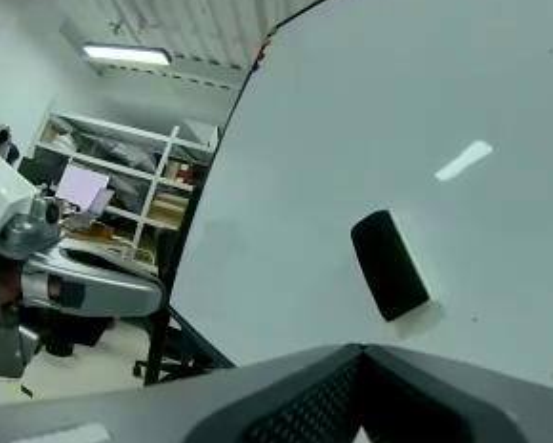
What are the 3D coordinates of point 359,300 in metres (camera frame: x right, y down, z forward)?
(0.092, 0.093, 0.319)

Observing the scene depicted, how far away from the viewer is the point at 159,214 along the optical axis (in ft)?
9.33

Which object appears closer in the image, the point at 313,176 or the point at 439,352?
the point at 439,352

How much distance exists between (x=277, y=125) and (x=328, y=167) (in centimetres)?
22.7

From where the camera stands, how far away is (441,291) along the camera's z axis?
246mm

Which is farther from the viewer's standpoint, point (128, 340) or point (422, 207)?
point (128, 340)

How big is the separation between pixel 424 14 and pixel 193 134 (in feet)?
12.87

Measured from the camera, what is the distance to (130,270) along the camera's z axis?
244 mm

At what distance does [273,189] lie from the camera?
53.1 cm

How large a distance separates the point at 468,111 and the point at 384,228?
0.577 ft

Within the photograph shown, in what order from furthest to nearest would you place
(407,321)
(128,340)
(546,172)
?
(128,340)
(407,321)
(546,172)

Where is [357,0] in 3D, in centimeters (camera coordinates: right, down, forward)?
(15.9, -51.7, 54.8)

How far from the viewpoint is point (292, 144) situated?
0.53 meters

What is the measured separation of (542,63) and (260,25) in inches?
109.31

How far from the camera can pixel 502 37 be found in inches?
9.86

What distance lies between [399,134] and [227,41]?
3034 mm

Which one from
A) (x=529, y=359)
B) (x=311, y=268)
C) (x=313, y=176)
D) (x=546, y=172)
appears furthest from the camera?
(x=313, y=176)

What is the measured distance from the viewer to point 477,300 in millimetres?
214

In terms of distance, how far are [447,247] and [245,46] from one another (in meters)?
3.13

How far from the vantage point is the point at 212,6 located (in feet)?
7.60

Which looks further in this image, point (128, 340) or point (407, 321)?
point (128, 340)

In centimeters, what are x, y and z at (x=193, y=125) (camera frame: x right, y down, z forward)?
(-111.1, -122.0, 373.9)

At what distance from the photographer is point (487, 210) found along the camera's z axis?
0.748 feet
